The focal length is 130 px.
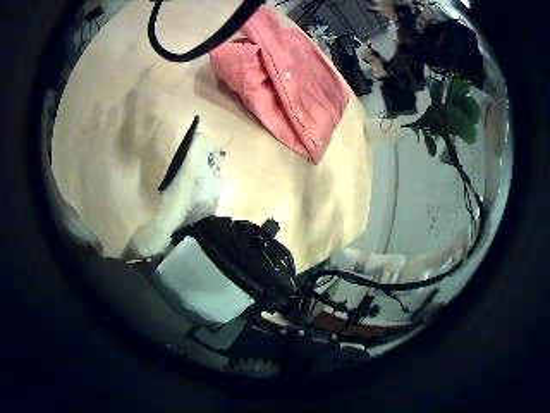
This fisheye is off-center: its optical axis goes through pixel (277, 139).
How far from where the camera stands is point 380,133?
0.60 m

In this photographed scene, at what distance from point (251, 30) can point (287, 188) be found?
27.4 cm

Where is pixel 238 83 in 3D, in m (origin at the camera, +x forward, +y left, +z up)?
(0.145, 0.047, 0.067)

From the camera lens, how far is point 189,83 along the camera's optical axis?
15.6 centimetres

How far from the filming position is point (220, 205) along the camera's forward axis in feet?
0.56

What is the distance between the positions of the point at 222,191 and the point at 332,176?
0.32 metres

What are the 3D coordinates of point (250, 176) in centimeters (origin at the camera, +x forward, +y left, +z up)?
(20.1, 4.3, -5.9)

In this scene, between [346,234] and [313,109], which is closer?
[313,109]

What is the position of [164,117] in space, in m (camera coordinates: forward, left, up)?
(0.132, 0.145, 0.028)

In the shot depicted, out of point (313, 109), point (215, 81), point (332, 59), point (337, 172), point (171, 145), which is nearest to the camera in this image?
point (171, 145)

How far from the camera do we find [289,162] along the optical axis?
26.0 centimetres

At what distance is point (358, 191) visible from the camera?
51.1 centimetres

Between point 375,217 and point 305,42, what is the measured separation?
4.598 ft

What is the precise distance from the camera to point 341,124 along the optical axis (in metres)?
0.45

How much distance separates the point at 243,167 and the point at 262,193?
2.25 inches

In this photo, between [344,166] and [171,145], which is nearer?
[171,145]

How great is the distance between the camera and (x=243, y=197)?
18.9 centimetres

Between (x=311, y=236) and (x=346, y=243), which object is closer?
(x=311, y=236)

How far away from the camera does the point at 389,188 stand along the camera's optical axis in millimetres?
881

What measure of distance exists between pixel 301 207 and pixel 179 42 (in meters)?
0.39

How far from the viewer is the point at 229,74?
5.27 inches

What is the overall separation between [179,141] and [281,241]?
25.5 centimetres

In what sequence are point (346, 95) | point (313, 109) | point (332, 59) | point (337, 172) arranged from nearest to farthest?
point (313, 109) → point (346, 95) → point (337, 172) → point (332, 59)
